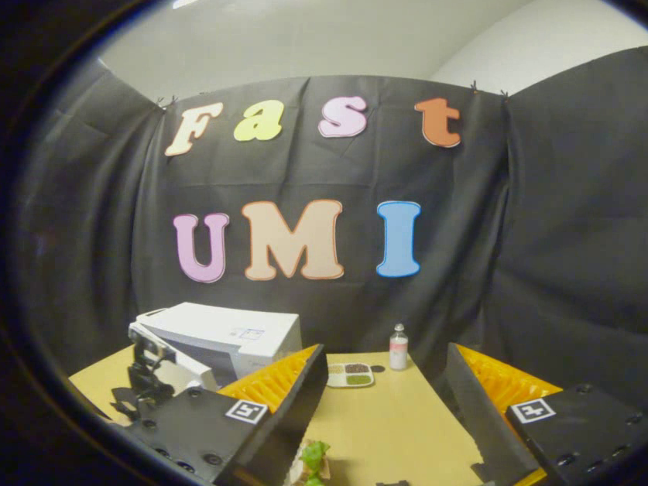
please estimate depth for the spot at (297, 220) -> 87.7 cm
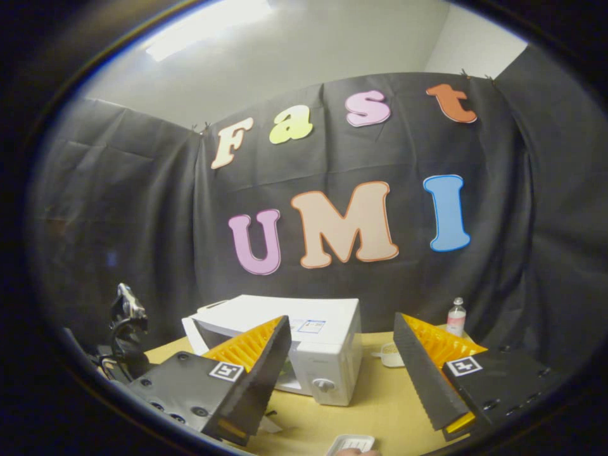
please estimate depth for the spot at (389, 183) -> 64.9 cm
